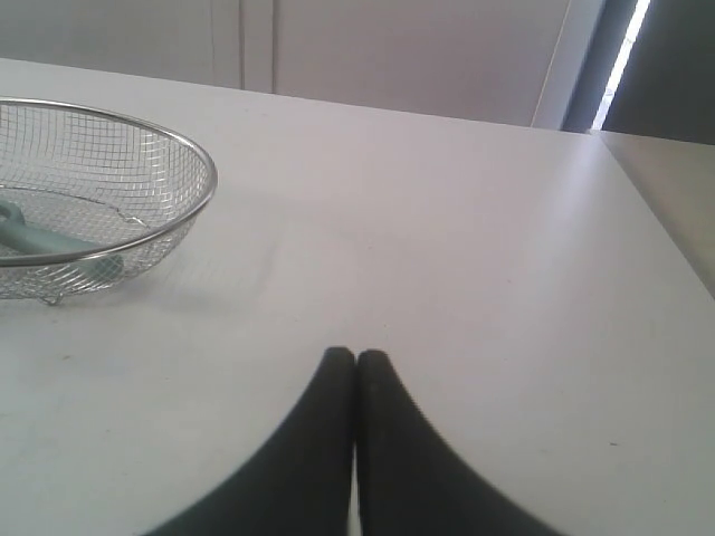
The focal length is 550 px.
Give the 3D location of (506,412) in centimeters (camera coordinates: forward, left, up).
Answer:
(30.9, -8.4, -9.4)

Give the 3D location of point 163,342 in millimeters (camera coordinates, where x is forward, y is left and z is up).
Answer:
(331, 115, -58)

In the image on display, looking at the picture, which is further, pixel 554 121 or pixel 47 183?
pixel 554 121

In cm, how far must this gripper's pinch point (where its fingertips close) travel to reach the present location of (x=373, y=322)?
24.2

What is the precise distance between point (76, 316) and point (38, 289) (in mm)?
35

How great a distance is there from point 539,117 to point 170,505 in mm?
1003

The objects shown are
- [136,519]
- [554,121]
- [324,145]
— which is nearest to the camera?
[136,519]

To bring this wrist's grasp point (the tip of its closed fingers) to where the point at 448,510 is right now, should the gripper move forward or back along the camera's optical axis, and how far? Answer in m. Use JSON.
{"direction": "back", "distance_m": 0.059}

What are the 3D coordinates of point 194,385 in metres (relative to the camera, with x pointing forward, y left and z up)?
(0.305, 0.089, -0.078)

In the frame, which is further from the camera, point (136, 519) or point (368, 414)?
point (136, 519)

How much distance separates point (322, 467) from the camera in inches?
2.87

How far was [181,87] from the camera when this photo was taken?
70.3 cm

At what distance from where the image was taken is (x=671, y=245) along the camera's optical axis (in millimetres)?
480

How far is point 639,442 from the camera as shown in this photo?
300 mm

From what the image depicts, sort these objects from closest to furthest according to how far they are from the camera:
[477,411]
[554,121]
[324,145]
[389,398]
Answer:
[389,398]
[477,411]
[324,145]
[554,121]

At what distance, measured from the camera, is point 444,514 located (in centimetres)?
6.1

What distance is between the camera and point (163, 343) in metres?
0.330

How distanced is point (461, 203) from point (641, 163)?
10.34 inches

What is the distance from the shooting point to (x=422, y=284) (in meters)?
0.402

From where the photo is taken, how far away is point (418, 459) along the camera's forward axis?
0.074 m

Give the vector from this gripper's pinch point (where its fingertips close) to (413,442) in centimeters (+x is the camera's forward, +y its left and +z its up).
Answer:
(-4.1, -0.7, 0.5)

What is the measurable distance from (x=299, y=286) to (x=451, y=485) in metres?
0.322

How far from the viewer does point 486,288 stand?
0.403 m

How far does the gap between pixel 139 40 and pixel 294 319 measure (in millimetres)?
864

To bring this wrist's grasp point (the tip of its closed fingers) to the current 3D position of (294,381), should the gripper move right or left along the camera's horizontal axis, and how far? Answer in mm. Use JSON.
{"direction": "left", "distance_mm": 37}

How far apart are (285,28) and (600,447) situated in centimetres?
92.1
